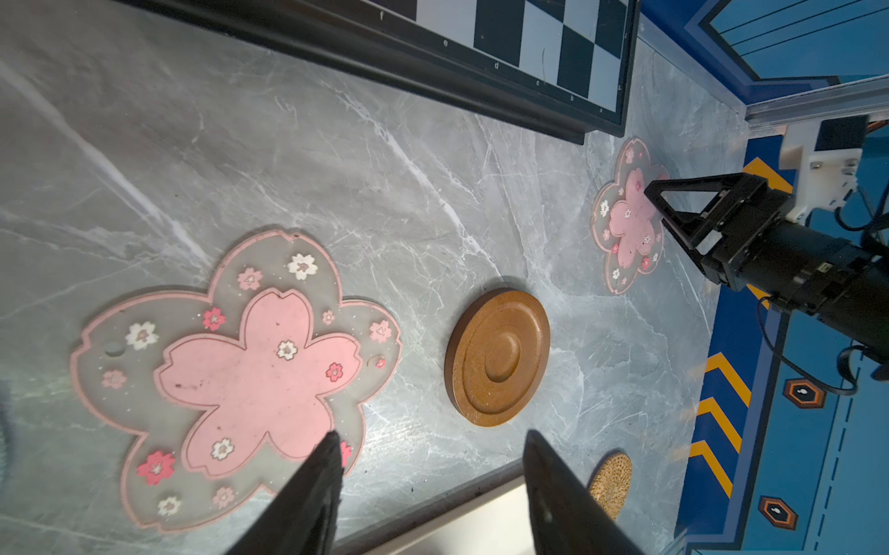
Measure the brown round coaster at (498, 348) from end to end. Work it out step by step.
Real size ~ 10.7 cm
Opposite edges: (477, 424), (515, 290)
Apparent size = sqrt((515 - 477)**2 + (424 - 290)**2) = 139 px
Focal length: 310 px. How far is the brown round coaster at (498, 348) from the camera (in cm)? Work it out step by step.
Depth = focal length * real size / apparent size = 310 * 10.7 / 139 = 23.9 cm
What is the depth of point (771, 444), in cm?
52.7
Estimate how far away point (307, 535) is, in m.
0.070
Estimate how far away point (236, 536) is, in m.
0.179
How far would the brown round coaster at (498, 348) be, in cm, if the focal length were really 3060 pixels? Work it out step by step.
Depth = focal length * real size / apparent size = 3060 * 10.7 / 139 = 235.6 cm
